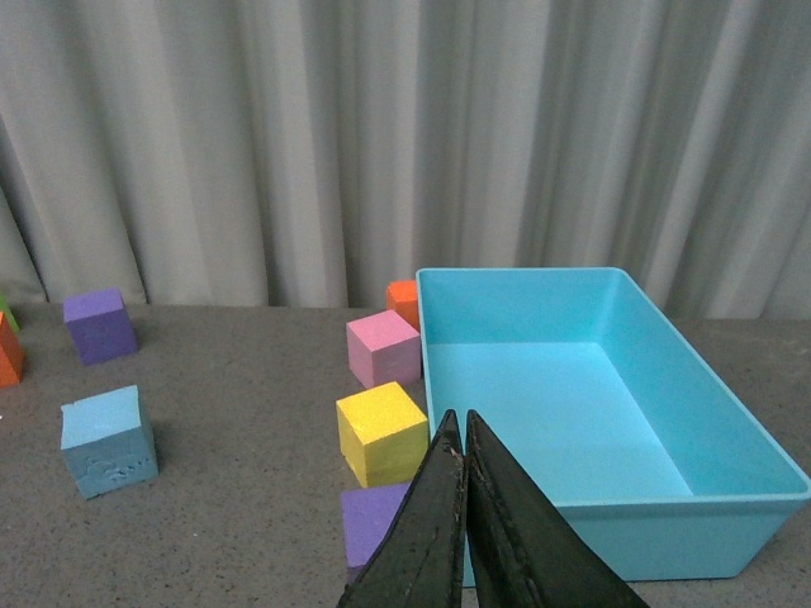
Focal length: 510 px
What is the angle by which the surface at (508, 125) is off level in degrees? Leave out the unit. 90
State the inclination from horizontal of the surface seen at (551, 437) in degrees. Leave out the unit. 1
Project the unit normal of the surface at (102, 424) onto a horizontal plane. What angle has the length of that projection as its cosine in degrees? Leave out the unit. 88
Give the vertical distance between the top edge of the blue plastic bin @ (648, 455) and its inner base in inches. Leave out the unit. 3.9
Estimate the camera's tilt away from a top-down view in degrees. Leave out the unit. 61
